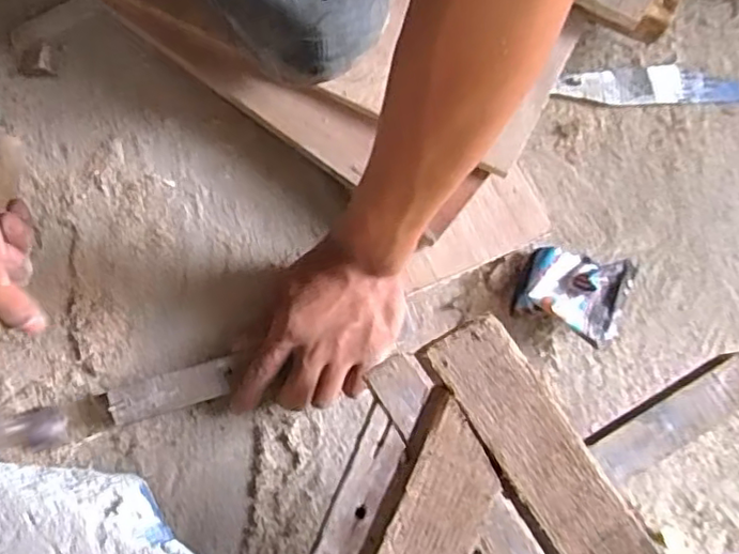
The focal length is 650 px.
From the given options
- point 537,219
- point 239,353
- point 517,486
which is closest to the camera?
point 517,486

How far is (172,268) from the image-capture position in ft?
1.641

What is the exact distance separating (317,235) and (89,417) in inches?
8.95

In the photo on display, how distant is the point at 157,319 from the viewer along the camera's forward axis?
19.28 inches

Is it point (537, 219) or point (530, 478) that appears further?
point (537, 219)

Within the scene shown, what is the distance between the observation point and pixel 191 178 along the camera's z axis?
518 millimetres

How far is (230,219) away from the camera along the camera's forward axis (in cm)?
51.5

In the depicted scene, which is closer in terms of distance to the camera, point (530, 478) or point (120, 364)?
point (530, 478)

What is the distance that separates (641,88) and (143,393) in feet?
1.541

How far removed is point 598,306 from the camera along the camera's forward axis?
0.517m

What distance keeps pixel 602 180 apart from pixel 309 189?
235 mm

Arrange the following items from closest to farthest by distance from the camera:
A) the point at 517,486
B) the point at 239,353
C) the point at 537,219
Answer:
the point at 517,486 < the point at 239,353 < the point at 537,219

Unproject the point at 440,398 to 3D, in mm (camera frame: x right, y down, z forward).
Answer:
(24, 45, 246)

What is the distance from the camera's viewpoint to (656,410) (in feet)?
1.493

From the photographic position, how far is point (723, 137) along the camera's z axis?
1.935 ft

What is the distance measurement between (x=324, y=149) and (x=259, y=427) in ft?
0.720

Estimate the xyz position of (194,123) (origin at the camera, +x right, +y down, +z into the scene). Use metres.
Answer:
(-0.149, -0.128, 0.529)

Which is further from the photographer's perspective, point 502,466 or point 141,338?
point 141,338

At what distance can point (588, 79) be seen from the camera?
0.577m

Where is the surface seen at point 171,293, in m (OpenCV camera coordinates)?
(-0.158, 0.013, 0.495)

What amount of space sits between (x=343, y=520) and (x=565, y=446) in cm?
19.2

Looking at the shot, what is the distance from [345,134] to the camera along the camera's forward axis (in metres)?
0.510

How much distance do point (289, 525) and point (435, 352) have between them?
29.0 centimetres
